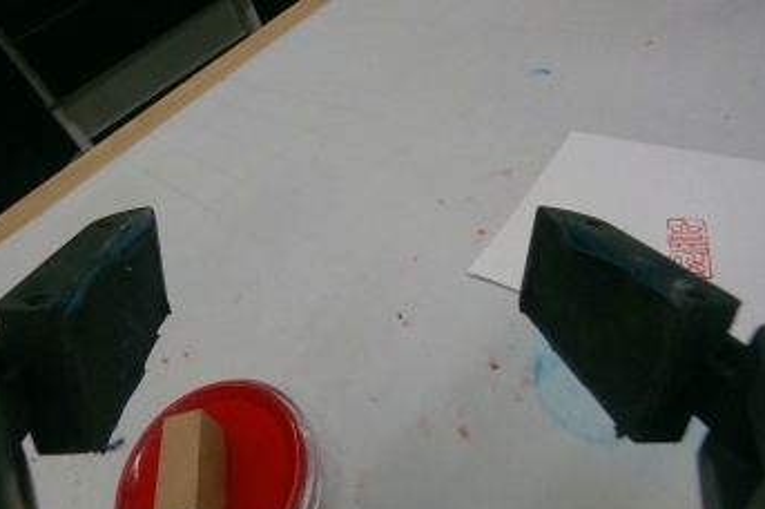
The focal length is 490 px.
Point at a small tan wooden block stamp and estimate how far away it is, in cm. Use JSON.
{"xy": [192, 469], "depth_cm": 15.5}
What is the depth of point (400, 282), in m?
0.229
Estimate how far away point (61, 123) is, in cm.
149.9
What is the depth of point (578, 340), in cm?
9.1
